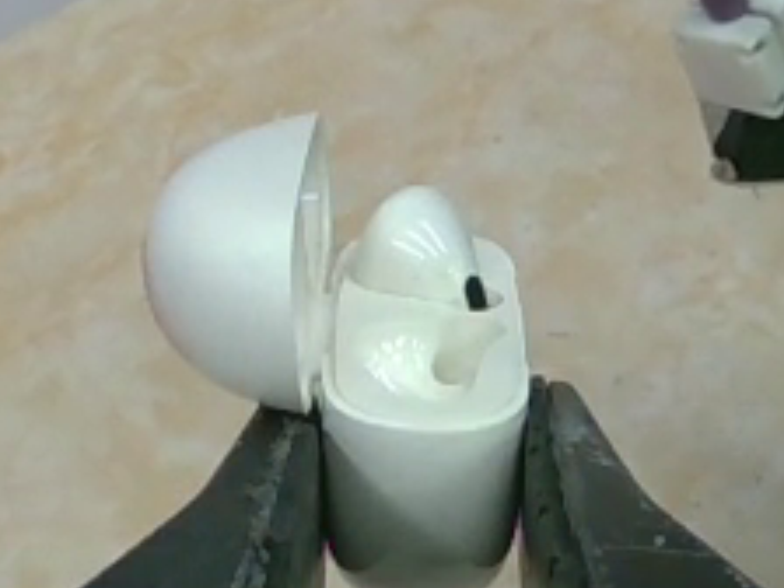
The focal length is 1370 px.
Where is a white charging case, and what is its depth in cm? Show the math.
Location: (418, 383)
Edges: (220, 141), (513, 529)
Size in the image = √((513 - 220)² + (529 - 141)²) = 486 px
Actual size ≈ 4.8 cm
Distance = focal length × actual size / size in the image = 1370 × 4.8 / 486 = 13.5 cm
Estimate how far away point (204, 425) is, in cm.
48.6
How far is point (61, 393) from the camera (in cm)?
50.8
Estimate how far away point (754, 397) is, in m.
0.458
